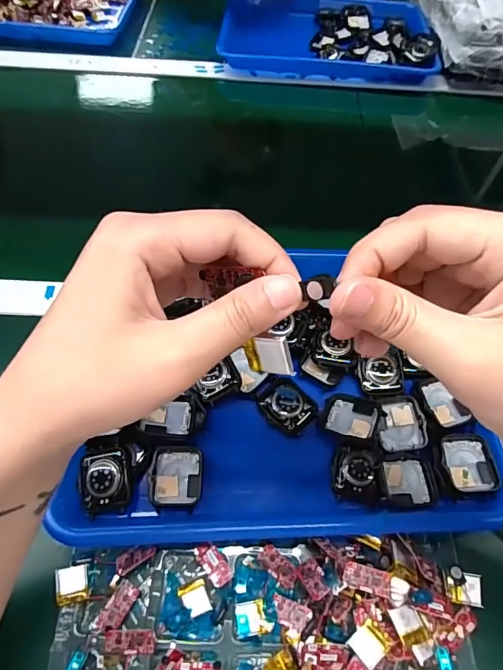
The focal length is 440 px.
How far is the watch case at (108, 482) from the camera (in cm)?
30.4
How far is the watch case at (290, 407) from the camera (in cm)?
34.3
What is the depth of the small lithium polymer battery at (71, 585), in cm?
28.4
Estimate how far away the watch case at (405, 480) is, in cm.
31.7
